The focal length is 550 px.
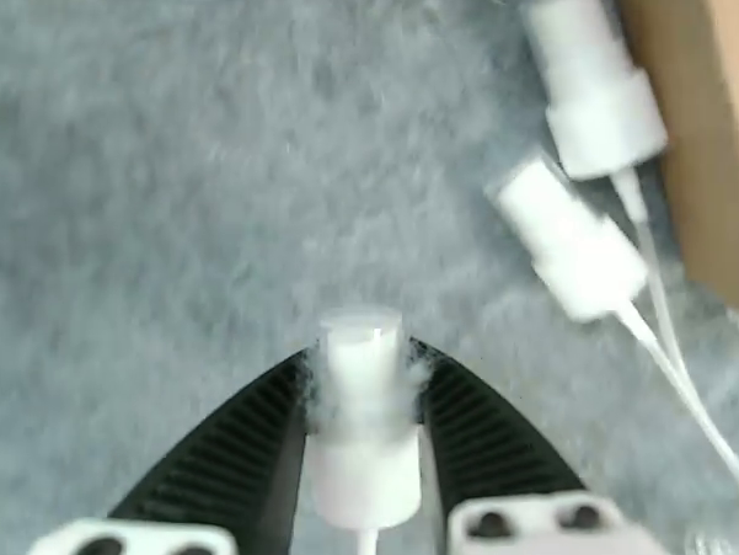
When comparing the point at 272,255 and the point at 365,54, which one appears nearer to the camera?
the point at 365,54

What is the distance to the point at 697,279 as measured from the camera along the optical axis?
0.143m

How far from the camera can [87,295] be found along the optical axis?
0.510 feet

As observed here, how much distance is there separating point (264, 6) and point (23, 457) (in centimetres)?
15.9

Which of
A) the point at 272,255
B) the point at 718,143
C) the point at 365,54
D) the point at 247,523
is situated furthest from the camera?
the point at 272,255

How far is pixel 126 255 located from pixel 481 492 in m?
0.112

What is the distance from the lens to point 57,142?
5.44 inches

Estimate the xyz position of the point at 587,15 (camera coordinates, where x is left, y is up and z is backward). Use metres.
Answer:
(-0.043, 0.051, -0.110)

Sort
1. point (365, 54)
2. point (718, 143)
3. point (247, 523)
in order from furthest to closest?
1. point (365, 54)
2. point (718, 143)
3. point (247, 523)

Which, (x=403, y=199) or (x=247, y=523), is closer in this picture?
(x=247, y=523)

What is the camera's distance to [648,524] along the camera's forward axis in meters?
0.185

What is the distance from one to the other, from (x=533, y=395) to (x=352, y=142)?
0.299 feet

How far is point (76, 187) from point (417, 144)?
0.088 metres

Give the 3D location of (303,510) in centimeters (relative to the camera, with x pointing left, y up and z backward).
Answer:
(2.2, -7.8, -18.6)

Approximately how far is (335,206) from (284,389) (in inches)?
1.98

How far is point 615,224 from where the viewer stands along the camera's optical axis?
14.4cm

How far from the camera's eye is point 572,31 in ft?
0.367

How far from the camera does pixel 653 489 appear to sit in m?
0.179

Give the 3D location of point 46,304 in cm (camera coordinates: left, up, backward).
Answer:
(9.2, -0.8, -15.7)

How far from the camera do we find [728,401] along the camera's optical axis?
16.5 centimetres

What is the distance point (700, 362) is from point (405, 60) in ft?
0.386

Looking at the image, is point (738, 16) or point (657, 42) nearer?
point (738, 16)

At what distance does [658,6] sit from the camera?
4.12 inches
